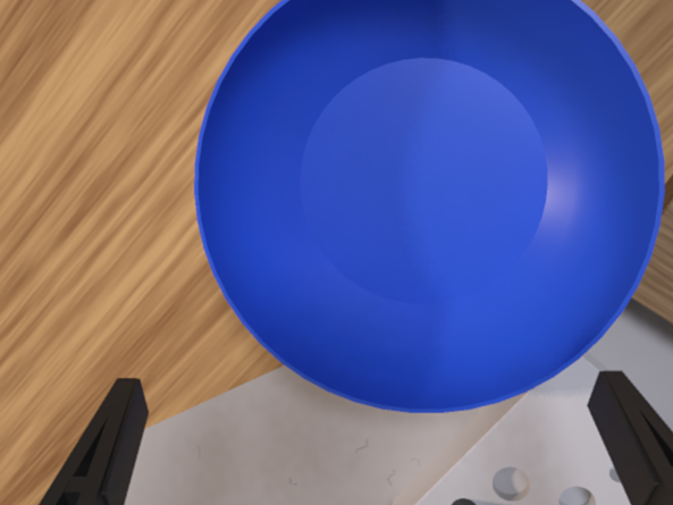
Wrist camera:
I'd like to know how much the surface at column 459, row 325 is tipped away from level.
Roughly 41°.

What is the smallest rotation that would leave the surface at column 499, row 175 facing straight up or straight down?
Roughly 0°.

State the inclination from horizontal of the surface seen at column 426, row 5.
Roughly 53°.

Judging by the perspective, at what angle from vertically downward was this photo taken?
Roughly 14°.

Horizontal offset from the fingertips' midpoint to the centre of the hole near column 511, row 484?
Roughly 7cm.

